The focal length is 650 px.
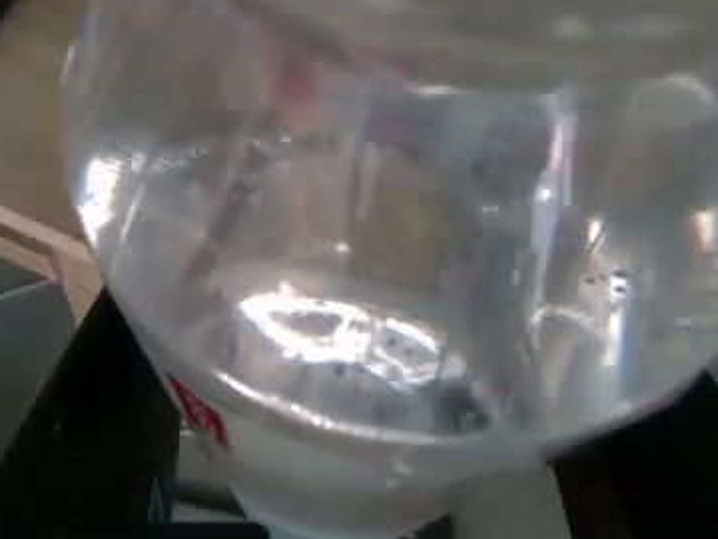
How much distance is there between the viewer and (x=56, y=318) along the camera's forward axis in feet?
3.472

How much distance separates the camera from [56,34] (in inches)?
18.22

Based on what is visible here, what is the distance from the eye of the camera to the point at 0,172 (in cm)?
41.3

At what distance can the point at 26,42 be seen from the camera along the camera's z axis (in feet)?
1.486
